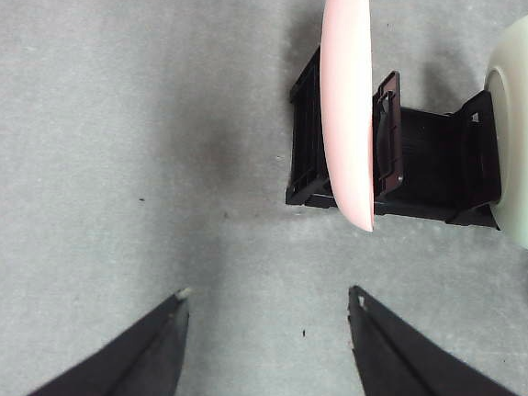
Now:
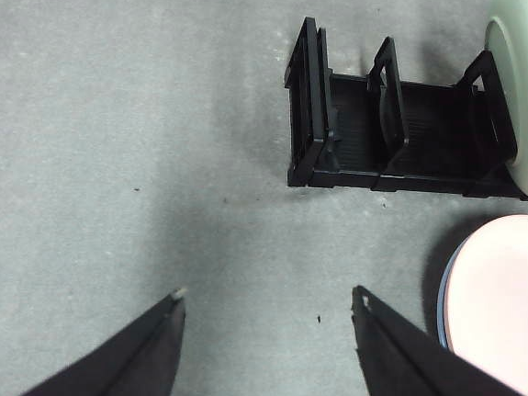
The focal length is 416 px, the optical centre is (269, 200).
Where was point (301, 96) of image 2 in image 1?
[307, 119]
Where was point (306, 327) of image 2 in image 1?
[292, 340]
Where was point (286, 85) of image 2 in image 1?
[291, 101]
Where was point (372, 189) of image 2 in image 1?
hidden
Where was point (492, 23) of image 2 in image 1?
[494, 71]
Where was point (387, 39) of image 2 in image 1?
[394, 72]
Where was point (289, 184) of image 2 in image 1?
[287, 202]
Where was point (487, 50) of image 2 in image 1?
[486, 90]
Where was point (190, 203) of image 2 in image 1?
[192, 216]
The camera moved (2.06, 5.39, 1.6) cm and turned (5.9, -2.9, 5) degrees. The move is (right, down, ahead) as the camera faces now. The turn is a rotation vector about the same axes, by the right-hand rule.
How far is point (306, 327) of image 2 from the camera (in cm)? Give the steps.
In image 1: (292, 340)
Lens distortion: small
With the camera's turn undone = (292, 340) rotated by (-5.9, 2.9, -5) degrees = (329, 387)
Parallax in y = 387 - 327 = 60 px
Pixels from centre = 387 - 200 = 187 px
Depth = (focal length · move down - pixels from centre · move ahead) / parallax = (416 · 5.39 - 187 · 1.6) / 60 = (2242.24 - 299.2) / 60 = 1943.04 / 60 = 32.4 cm
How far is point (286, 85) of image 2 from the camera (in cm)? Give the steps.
In image 1: (291, 101)
Lens distortion: small
With the camera's turn undone = (291, 101) rotated by (-5.9, 2.9, -5) degrees = (305, 143)
Parallax in y = 143 - 85 = 58 px
Pixels from centre = 143 - 200 = -57 px
Depth = (focal length · move down - pixels from centre · move ahead) / parallax = (416 · 5.39 - (-57) · 1.6) / 58 = (2242.24 - (-91.2)) / 58 = 2333.44 / 58 = 40.2 cm
